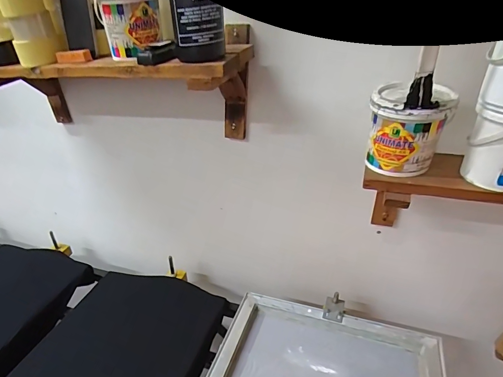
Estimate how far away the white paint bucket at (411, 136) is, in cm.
61.2
